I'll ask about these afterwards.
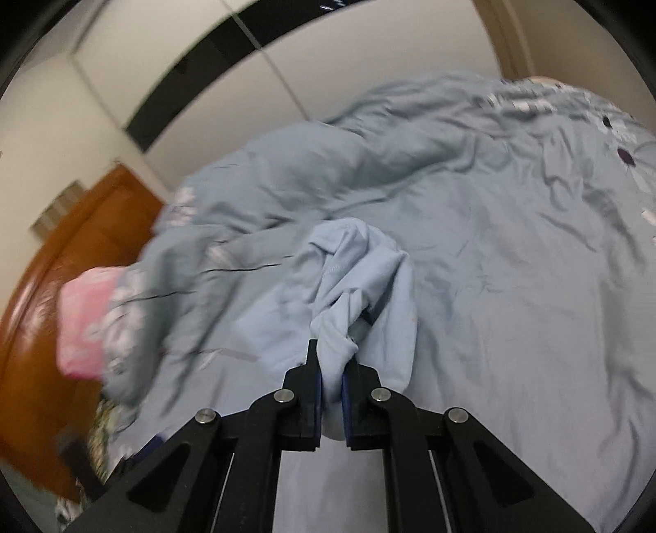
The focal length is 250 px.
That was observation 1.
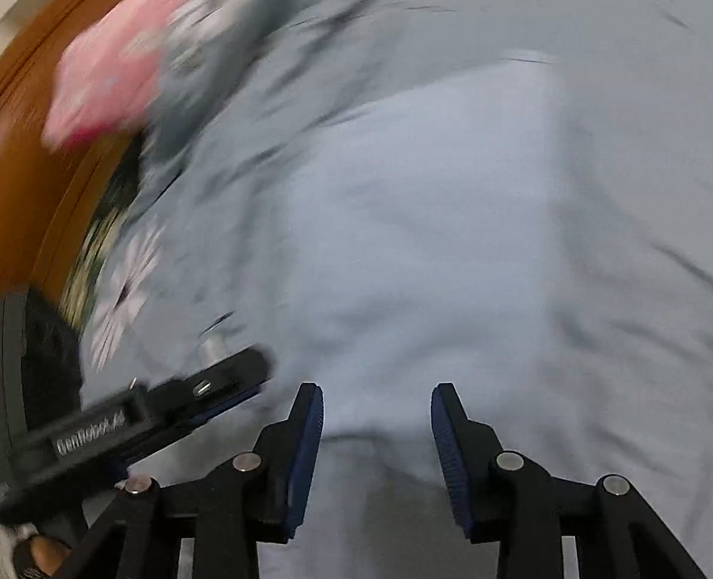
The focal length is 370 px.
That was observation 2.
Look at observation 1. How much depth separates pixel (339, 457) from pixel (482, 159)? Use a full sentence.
The depth of pixel (482, 159) exceeds that of pixel (339, 457) by 4.5 inches.
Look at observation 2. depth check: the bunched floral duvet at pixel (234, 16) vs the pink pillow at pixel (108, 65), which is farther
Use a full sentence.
Of the bunched floral duvet at pixel (234, 16) and the pink pillow at pixel (108, 65), the one with the larger depth is the pink pillow.
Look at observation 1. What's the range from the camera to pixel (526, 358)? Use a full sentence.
The camera is separated from pixel (526, 358) by 5.9 inches.
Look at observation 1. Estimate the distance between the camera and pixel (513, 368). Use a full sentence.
The distance from the camera to pixel (513, 368) is 6.0 inches.
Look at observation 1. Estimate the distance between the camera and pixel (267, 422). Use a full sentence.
From where the picture was taken, pixel (267, 422) is about 2.5 inches away.
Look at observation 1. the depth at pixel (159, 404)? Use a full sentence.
The photo places pixel (159, 404) at a depth of 12.1 inches.
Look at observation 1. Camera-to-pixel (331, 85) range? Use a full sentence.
Seen from the camera, pixel (331, 85) lies at a depth of 34.2 inches.
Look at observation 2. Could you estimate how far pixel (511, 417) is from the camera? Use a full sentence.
Pixel (511, 417) sits 5.5 inches from the camera.
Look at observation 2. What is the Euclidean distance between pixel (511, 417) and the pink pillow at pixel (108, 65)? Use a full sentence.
Going straight from pixel (511, 417) to the pink pillow at pixel (108, 65) covers 27.3 inches.
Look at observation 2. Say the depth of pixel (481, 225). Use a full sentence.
The distance between the lens and pixel (481, 225) is 6.9 inches.
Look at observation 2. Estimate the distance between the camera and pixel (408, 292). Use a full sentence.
The estimated depth of pixel (408, 292) from the camera is 7.1 inches.
